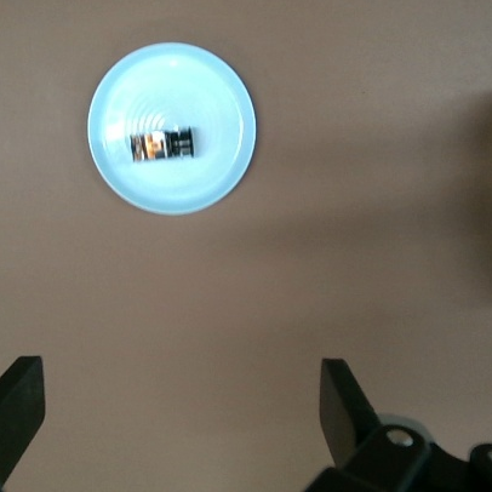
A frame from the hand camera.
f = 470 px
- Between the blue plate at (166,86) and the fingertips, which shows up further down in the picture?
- The fingertips are further down in the picture.
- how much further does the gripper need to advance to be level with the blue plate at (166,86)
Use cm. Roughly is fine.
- The gripper's remaining advance to be level with the blue plate at (166,86) is 37 cm.
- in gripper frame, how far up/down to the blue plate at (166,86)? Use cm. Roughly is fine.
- The up/down offset of the blue plate at (166,86) from the tool axis, in the gripper frame, is 16 cm up.
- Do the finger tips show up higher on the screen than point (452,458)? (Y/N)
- Y.
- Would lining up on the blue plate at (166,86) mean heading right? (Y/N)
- N
